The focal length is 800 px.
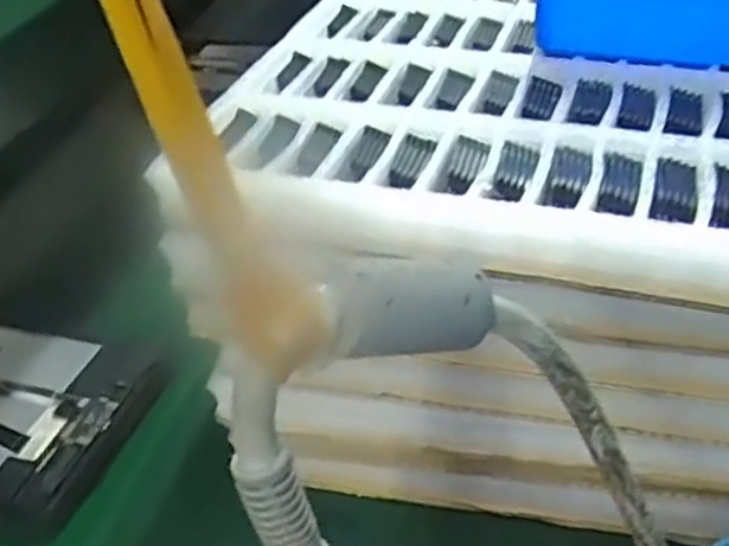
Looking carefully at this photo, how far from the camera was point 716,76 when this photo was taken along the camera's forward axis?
43.3 centimetres

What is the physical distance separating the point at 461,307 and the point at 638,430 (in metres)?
0.273

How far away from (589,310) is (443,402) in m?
0.104

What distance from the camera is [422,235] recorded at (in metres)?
0.359

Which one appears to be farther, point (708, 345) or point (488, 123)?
point (488, 123)

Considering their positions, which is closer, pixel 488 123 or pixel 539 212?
pixel 539 212

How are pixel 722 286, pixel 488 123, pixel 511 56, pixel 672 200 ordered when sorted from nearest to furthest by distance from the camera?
pixel 722 286, pixel 672 200, pixel 488 123, pixel 511 56

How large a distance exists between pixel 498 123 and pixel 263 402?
29.2 centimetres

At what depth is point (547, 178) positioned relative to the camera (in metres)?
0.378

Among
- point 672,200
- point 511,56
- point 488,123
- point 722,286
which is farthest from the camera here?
point 511,56

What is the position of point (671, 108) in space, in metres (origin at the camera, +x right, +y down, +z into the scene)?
(0.161, -0.086, 0.417)

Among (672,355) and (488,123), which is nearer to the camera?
(672,355)

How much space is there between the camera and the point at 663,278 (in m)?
0.332

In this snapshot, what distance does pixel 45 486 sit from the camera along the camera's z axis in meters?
0.491

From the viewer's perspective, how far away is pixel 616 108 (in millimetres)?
427

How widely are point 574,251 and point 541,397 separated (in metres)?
0.095

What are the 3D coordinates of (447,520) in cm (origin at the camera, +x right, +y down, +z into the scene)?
(5.1, 15.2, 47.9)

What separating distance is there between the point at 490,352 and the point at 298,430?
131mm

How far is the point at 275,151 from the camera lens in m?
0.413

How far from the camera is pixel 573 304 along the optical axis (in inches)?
14.06

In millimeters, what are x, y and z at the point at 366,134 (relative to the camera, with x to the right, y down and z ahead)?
(2, -70, 420)

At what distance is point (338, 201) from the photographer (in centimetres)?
37.7

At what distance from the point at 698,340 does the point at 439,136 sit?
163mm
